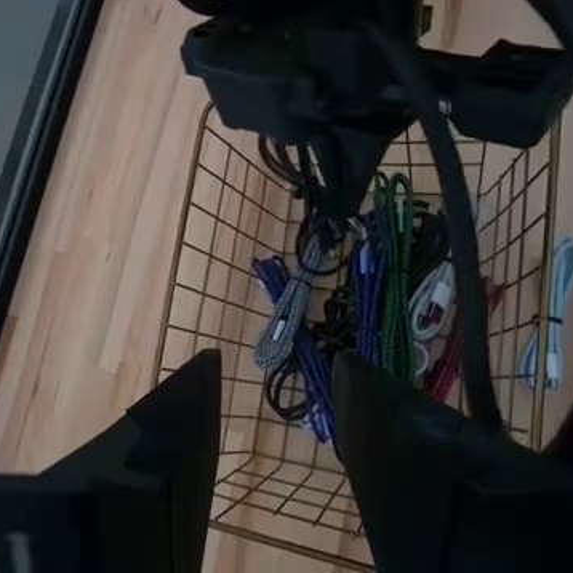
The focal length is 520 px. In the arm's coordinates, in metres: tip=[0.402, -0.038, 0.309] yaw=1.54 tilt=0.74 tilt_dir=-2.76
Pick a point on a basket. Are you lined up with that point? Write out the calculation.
Basket: at (282, 501)
Going straight down, the gripper lands at: (397, 438)
Gap right in the image ≈ -0.093 m
Gap up in the image ≈ -0.047 m
Image right, in the arm's axes = (cos(yaw), sin(yaw)) = (cos(1.54), sin(1.54)) = (0.031, 1.000)
Image up, in the arm's axes = (-sin(yaw), cos(yaw)) = (-1.000, 0.031)
Move = gap right · image right + gap up · image up = -0.093 · (0.031, 1.000) + (-0.047) · (-1.000, 0.031) = (0.044, -0.094) m
New position = tip + move = (0.402, -0.038) + (0.044, -0.094) = (0.446, -0.132) m
Length of the move = √(0.044² + (-0.094)²) = 0.104 m
Lined up (within 0.02 m)? 0.104 ≥ 0.02, so no
